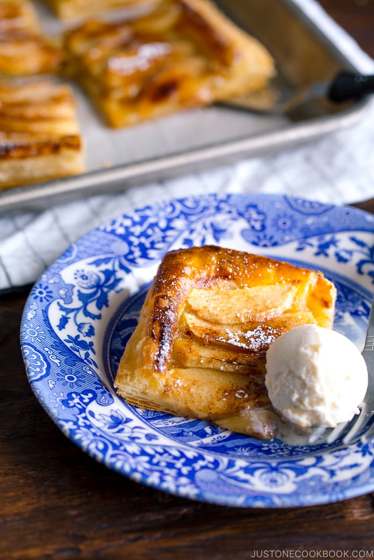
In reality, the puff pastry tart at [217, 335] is 95 millimeters wide.
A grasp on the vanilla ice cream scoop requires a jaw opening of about 48 millimeters.
